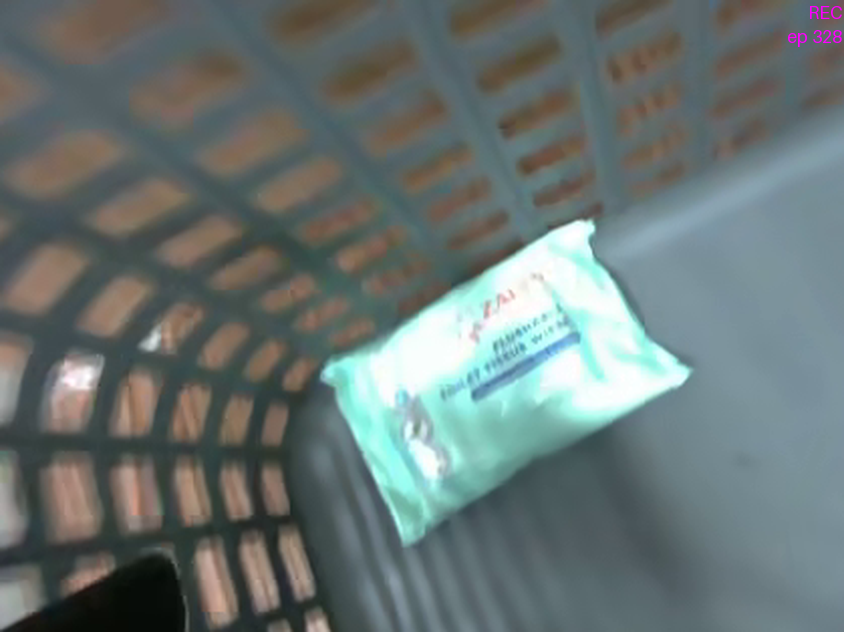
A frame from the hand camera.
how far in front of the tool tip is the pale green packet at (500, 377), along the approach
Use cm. 16.8
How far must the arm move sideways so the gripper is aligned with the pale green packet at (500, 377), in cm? left 0.7
